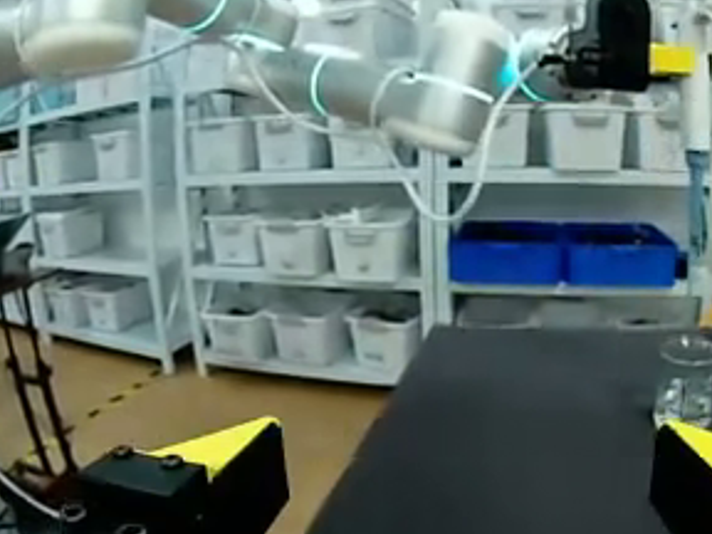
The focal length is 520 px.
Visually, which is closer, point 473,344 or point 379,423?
point 379,423

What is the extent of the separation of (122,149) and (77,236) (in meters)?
0.805

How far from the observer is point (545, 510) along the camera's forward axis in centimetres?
35.1

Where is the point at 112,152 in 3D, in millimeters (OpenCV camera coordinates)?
(-1271, -554, 2425)

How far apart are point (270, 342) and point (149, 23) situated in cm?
163.9

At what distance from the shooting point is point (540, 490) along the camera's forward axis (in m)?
0.377

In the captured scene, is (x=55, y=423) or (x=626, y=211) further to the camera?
(x=626, y=211)

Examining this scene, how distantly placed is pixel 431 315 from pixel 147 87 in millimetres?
1712

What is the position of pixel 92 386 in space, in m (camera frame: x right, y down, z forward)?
(-1.384, 0.609, 2.403)

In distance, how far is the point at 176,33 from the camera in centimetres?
222.4

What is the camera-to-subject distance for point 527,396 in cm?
54.2

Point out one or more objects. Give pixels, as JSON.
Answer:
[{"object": "beaker", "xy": [688, 379]}]

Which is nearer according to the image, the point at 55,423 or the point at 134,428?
the point at 55,423

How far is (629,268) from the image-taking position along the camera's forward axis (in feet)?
5.471

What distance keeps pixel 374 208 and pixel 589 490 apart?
5.977 ft

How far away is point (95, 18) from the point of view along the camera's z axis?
0.410 metres

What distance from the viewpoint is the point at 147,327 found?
2.855 metres

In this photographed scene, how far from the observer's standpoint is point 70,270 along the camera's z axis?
3.176 m
